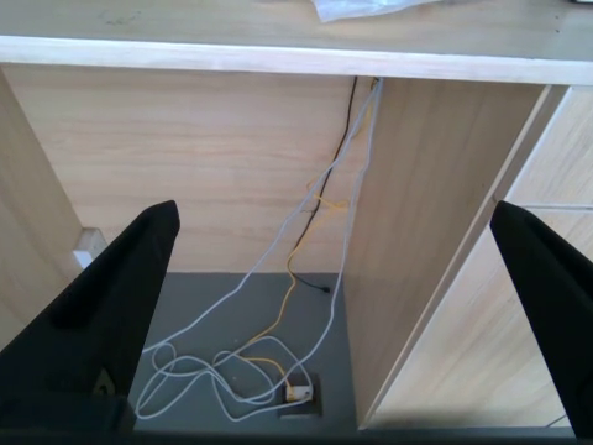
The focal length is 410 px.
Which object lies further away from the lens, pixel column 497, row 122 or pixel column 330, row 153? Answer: pixel column 330, row 153
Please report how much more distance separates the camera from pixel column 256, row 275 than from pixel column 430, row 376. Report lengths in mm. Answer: about 586mm
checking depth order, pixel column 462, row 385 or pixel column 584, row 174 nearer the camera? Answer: pixel column 584, row 174
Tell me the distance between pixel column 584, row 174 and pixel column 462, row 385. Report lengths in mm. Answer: about 494mm
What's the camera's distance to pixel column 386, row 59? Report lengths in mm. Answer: about 261mm
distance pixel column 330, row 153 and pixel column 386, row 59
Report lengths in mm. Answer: about 688mm
